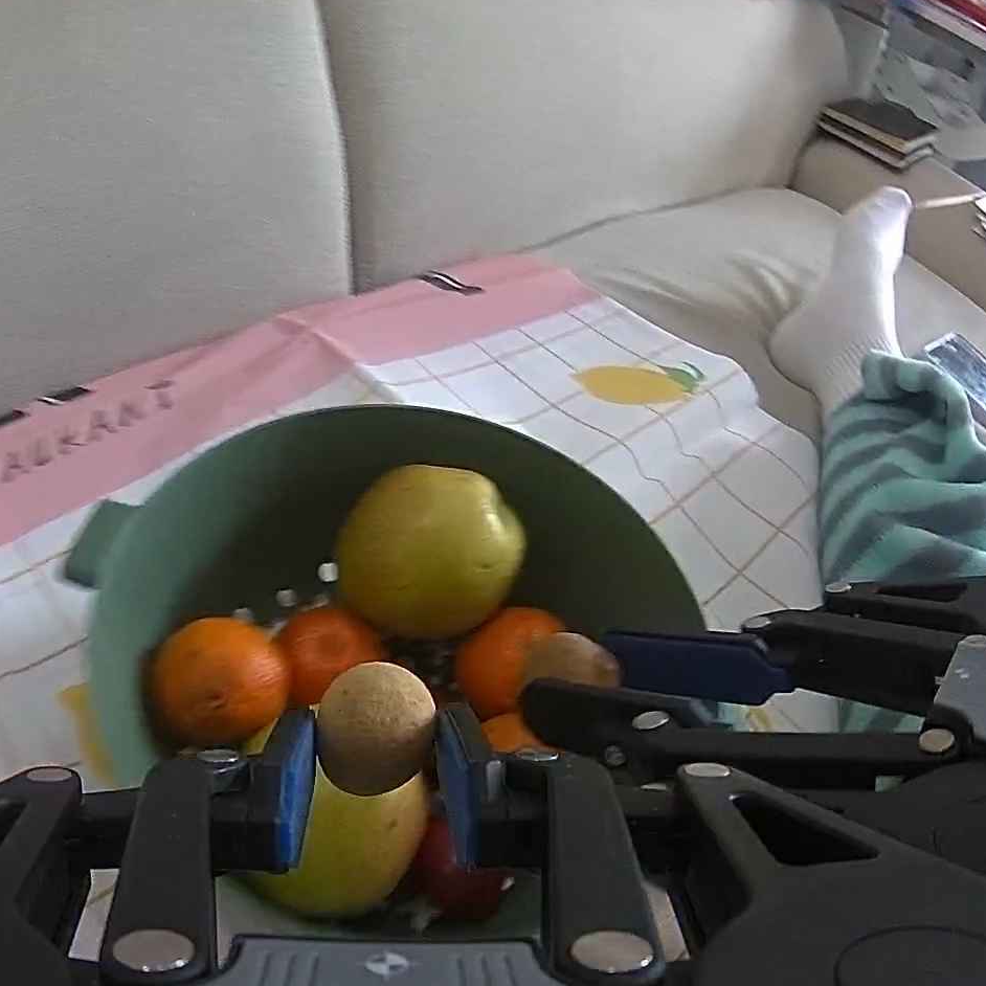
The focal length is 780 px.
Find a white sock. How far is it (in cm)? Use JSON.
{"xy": [843, 322], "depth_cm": 48.5}
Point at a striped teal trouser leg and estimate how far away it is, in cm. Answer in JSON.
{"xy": [918, 502], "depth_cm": 31.9}
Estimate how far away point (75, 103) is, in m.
0.36
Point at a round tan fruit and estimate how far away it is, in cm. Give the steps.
Location: (378, 710)
Edges: (373, 795), (379, 661)
Apparent span = √((379 - 373)² + (795 - 661)²) = 134 px
Real span ≈ 2.5 cm
Distance from the camera = focal length × real span / apparent span = 780 × 2.5 / 134 = 14.6 cm
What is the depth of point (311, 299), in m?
0.52
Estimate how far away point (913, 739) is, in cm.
11.7
